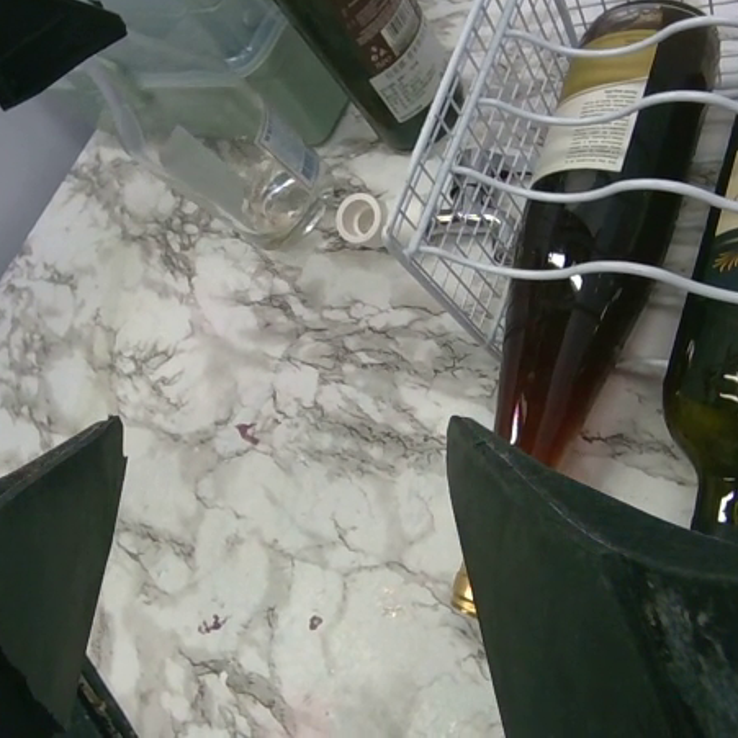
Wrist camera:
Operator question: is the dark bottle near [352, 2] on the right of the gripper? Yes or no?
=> yes
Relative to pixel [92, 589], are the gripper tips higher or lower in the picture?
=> In the picture, the gripper tips appear higher than pixel [92, 589].
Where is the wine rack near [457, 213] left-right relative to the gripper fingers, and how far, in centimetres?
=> About 10.6 cm right.
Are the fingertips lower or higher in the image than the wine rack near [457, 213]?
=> The fingertips are lower in the image.
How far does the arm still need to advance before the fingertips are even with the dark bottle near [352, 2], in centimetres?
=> The dark bottle near [352, 2]: 32.9 cm.
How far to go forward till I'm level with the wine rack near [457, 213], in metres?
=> About 0.260 m along the axis.
